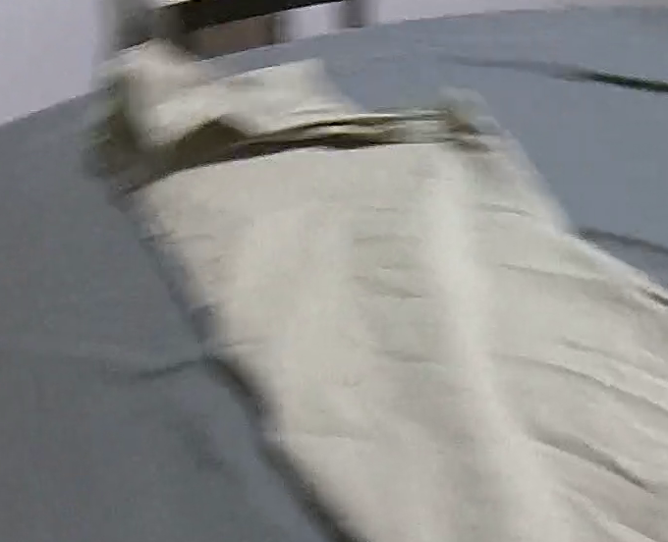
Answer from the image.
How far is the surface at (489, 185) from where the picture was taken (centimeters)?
Close to 40.7 cm.
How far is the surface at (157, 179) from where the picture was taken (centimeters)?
Close to 43.3 cm.
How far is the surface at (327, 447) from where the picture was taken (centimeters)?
Close to 25.5 cm.
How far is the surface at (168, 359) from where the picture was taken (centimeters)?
Close to 30.6 cm.
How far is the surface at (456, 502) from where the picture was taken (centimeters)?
Close to 22.8 cm.
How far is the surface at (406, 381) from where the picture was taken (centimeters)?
Close to 27.8 cm.
